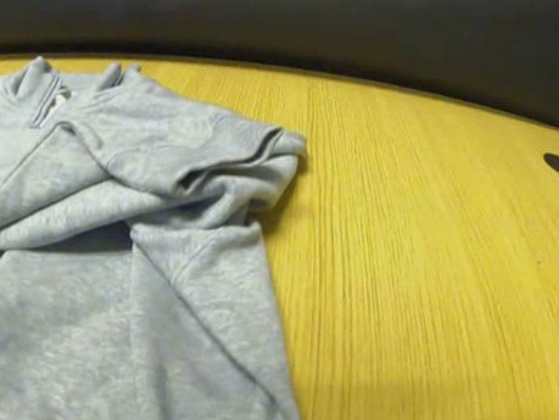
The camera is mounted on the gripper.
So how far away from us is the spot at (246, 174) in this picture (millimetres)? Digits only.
280

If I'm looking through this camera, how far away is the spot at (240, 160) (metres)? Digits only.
0.270

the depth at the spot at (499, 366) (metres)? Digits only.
0.242

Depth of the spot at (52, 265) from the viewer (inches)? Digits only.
9.6

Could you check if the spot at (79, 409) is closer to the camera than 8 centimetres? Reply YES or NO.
NO

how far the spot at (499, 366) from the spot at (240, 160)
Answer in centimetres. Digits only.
20.9

